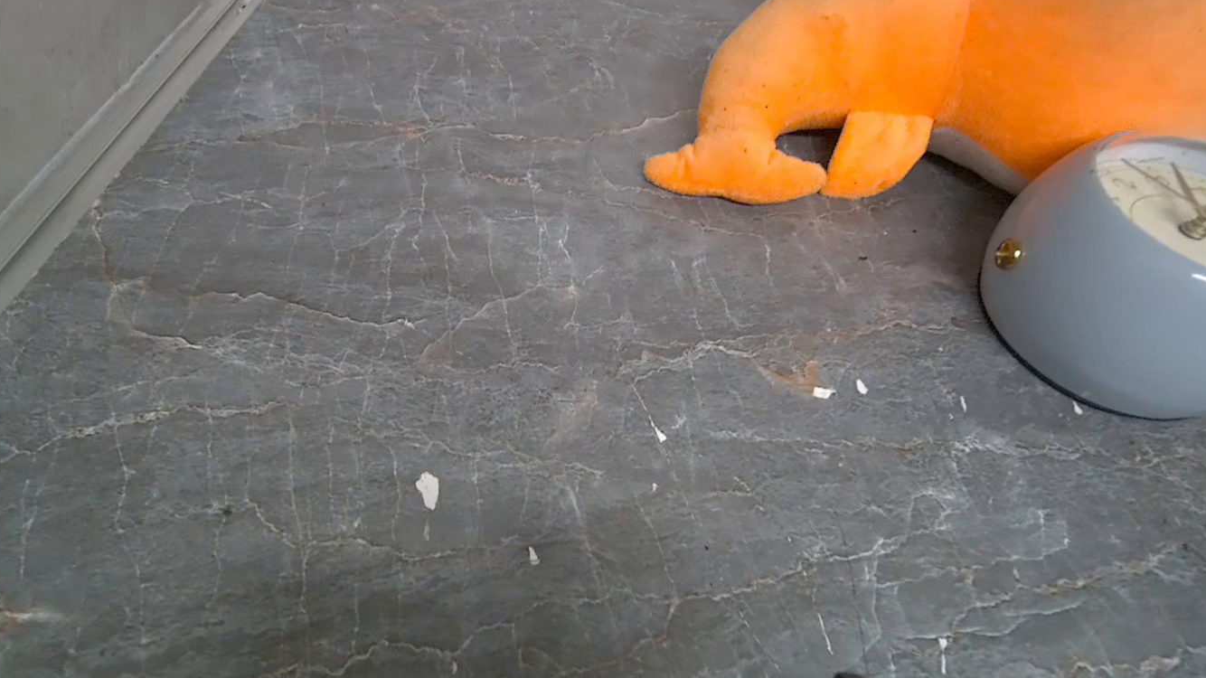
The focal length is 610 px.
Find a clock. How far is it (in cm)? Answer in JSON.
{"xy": [1182, 269], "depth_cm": 16.9}
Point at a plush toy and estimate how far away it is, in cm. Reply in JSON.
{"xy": [1109, 9], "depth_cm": 20.3}
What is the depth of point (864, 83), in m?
0.24
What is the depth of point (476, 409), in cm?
18.8
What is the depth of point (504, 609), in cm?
15.4
